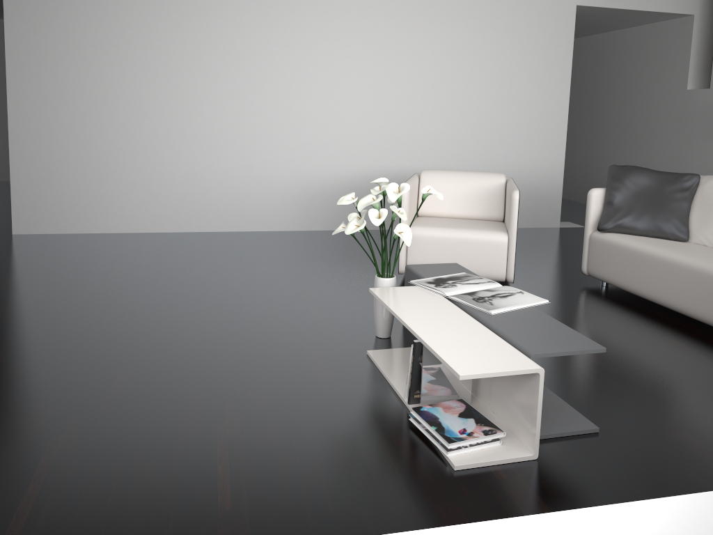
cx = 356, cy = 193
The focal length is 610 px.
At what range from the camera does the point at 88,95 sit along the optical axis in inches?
205

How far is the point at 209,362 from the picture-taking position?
8.86 feet

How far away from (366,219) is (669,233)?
2.79 meters

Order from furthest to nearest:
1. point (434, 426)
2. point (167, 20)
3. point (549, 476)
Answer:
point (167, 20) → point (434, 426) → point (549, 476)

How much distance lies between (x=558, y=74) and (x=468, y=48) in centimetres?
101

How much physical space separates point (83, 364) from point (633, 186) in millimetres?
3426

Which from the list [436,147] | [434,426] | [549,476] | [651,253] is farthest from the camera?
[436,147]

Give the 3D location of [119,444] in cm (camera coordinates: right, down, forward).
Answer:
(-78, 83, 202)

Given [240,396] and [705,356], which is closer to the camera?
[240,396]

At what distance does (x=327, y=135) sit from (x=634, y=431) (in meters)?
4.00

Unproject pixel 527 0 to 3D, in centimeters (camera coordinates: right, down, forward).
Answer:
(168, -190, 602)

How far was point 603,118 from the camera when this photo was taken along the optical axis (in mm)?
7970

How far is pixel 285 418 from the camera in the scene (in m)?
2.23

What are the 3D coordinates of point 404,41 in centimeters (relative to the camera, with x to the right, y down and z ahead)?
(45, -144, 579)

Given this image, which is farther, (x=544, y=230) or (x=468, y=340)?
(x=544, y=230)

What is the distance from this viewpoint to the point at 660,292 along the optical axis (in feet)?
11.6

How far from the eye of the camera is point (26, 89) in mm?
5101

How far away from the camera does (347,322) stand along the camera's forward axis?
10.7 ft

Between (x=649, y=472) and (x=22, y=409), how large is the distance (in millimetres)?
2170

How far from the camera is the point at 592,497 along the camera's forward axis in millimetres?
1818

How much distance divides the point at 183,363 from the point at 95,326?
71 centimetres

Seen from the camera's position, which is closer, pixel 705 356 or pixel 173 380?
pixel 173 380

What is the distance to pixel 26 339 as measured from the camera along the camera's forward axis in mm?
2896
